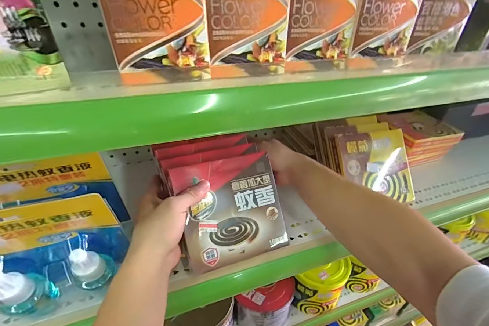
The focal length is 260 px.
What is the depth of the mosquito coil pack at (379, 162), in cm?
45.2
